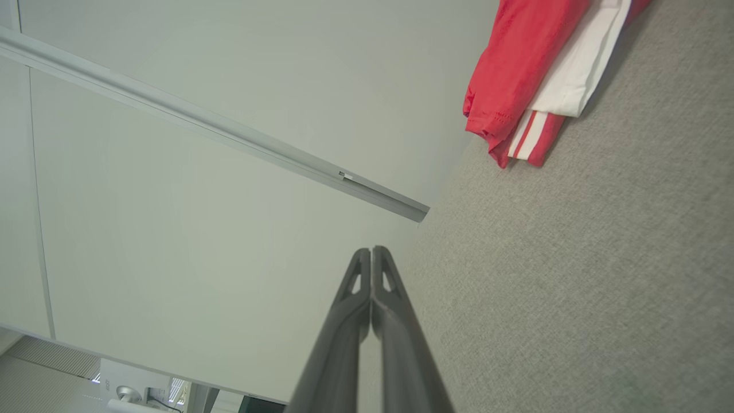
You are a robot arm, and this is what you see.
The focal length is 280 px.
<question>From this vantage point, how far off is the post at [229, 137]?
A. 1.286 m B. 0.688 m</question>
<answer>B.</answer>
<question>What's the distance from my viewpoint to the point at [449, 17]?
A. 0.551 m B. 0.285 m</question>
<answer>A.</answer>
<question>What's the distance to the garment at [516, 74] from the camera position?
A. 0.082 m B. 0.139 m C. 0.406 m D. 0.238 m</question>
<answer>D.</answer>
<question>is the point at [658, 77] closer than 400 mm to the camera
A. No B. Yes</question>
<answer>B.</answer>
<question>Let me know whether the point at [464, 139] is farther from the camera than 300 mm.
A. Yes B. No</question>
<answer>A.</answer>
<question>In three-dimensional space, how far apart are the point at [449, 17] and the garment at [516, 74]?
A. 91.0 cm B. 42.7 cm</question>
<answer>B.</answer>
